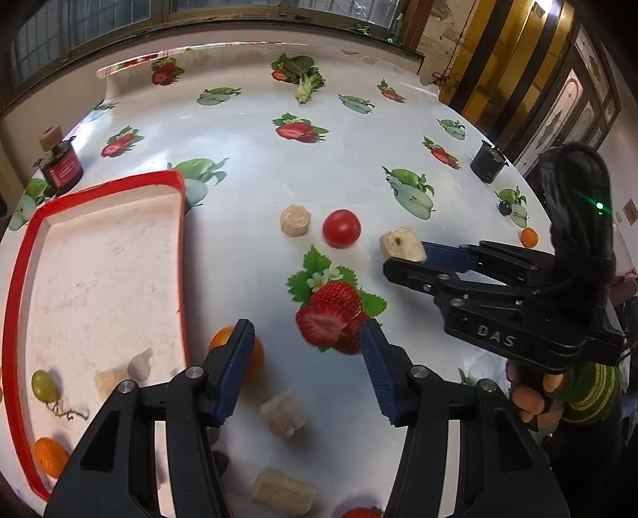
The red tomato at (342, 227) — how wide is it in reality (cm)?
3.3 centimetres.
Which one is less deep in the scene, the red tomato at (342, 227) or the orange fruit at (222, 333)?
The orange fruit.
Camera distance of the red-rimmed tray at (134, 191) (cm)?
19.5 centimetres.
